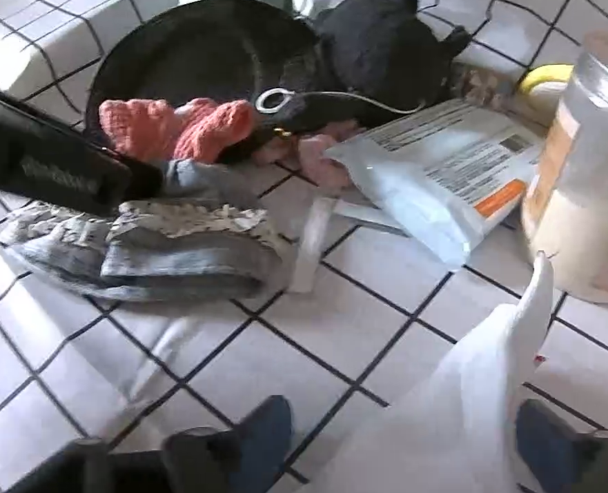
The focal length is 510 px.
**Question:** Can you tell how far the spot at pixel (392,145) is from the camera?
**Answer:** 0.245 metres

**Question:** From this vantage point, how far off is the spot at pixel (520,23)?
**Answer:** 0.304 metres

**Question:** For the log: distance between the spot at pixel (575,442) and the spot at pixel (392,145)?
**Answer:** 0.183 metres

